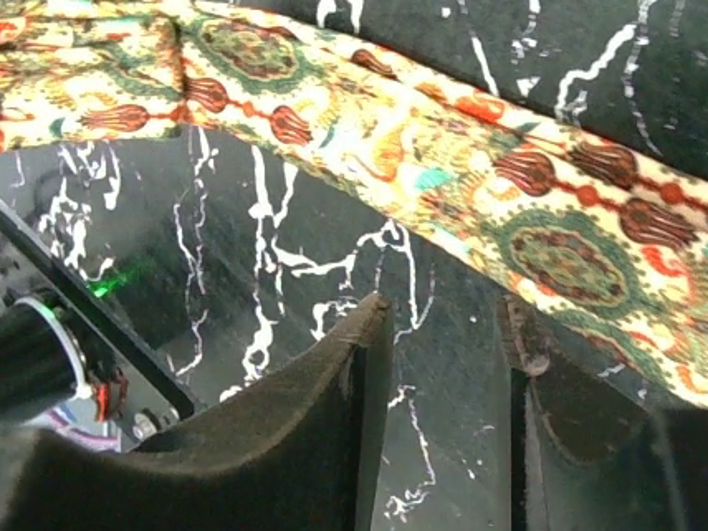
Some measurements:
In camera coordinates, point x=80, y=384 has a depth of 43.1 cm.
The depth at point x=568, y=305 is 18.0 cm.
From the viewpoint of this photo, point x=483, y=143 is 18.0 cm away.
Along the camera's viewing axis, point x=348, y=263 is 25.4 cm out.
Comparing how far point x=637, y=374 and point x=105, y=192 are from the camera, the nearer is point x=637, y=374.
